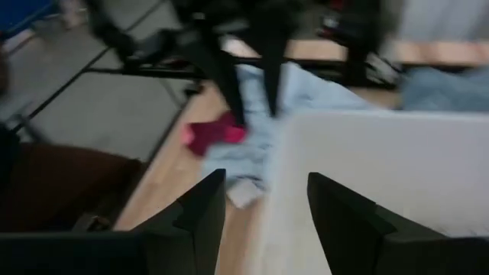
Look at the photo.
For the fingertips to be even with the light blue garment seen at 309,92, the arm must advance 33.5 centimeters.
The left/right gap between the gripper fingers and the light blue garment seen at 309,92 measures 10.0 centimeters right.
